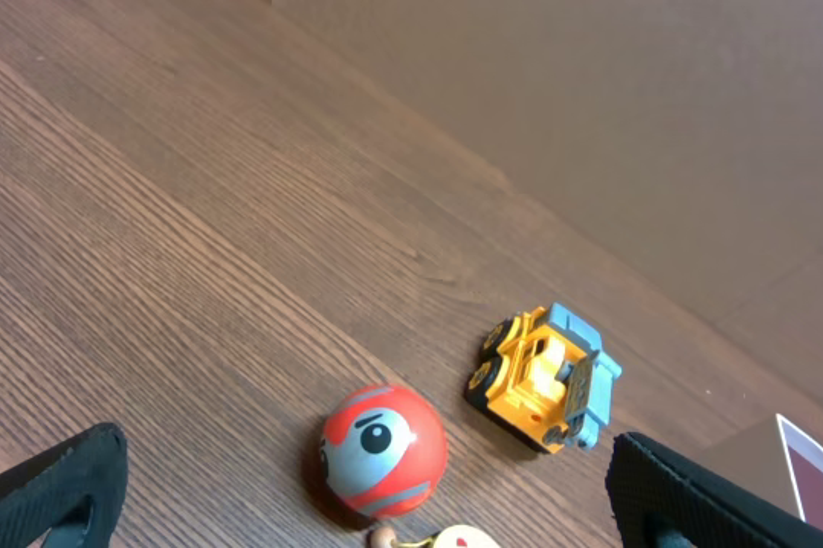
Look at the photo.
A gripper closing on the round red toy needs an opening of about 5.6 cm.
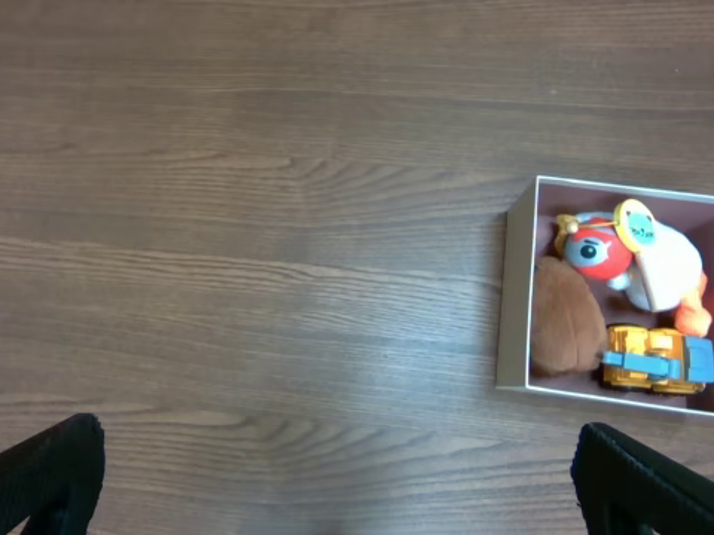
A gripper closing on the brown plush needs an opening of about 6.0 cm.
